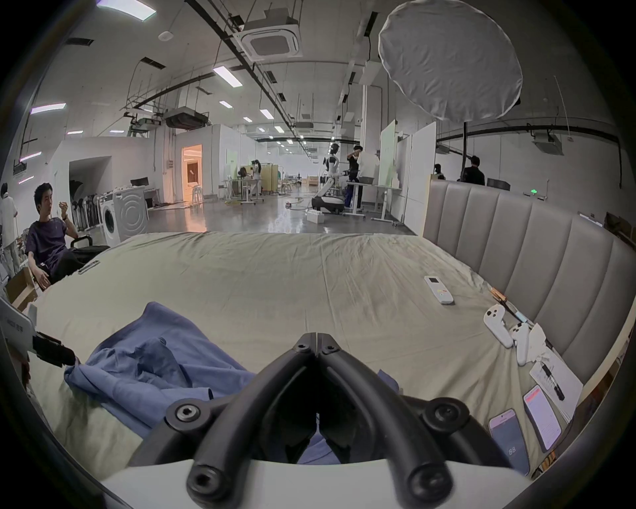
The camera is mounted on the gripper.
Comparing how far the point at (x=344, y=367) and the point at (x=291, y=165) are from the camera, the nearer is the point at (x=344, y=367).
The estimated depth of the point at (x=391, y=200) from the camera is 4.04 meters.
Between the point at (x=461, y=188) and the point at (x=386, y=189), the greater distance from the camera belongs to the point at (x=386, y=189).
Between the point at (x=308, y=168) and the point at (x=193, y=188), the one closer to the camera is the point at (x=193, y=188).
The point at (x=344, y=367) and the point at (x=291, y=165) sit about 7.25 meters from each other.
